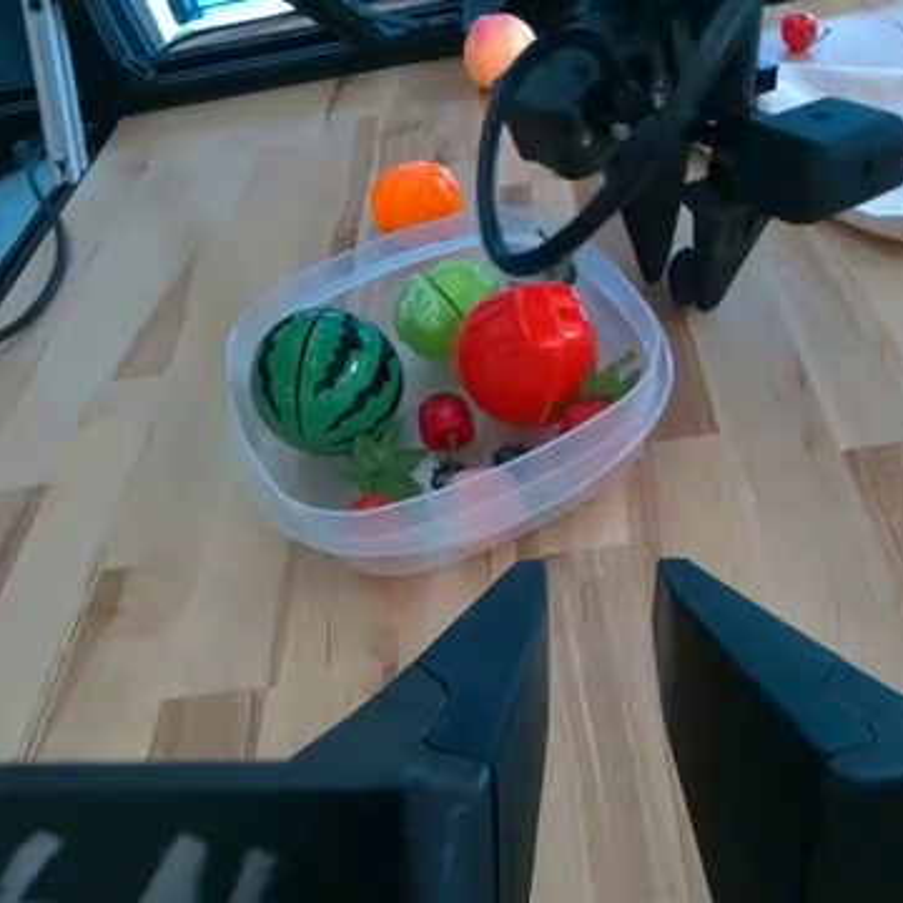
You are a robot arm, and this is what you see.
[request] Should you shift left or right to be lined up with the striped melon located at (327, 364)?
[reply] It's left for the striped melon located at (327, 364).
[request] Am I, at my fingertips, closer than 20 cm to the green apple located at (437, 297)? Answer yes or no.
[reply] No
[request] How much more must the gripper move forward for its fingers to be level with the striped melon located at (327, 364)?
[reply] Approx. 20.0 cm.
